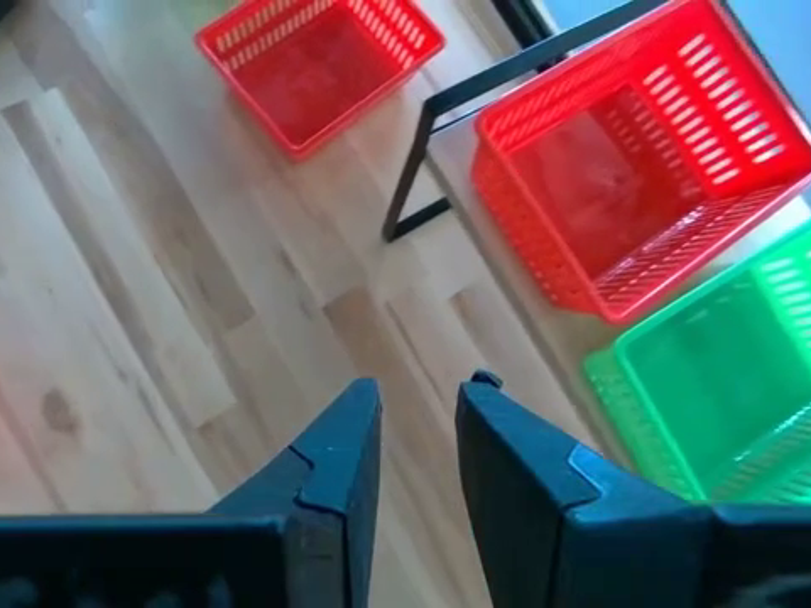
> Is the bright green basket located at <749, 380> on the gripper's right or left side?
Right
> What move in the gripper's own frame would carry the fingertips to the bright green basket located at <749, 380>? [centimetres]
Right 20.5 cm, down 9.3 cm and forward 17.9 cm
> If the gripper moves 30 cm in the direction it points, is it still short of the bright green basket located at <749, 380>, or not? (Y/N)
N
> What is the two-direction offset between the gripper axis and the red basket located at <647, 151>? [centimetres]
Right 15.4 cm and up 2.8 cm
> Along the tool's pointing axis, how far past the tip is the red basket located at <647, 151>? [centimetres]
23.9 cm
